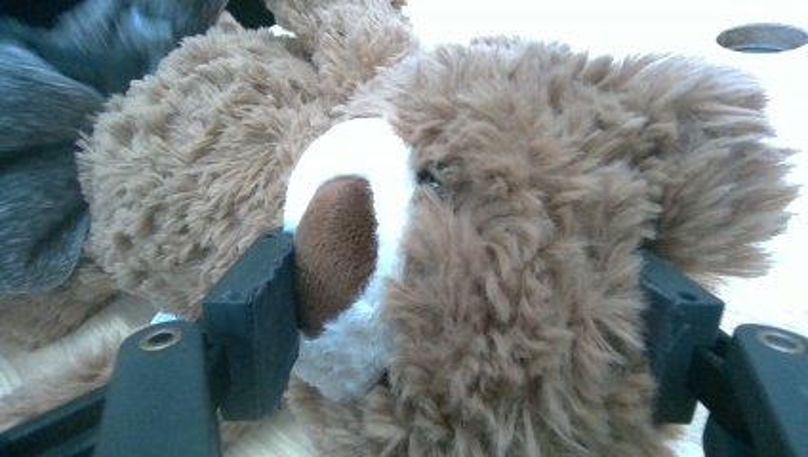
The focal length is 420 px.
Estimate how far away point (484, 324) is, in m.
0.074
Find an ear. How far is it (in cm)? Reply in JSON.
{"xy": [707, 160], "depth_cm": 7.7}
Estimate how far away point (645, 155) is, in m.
0.078
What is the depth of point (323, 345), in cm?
8.5
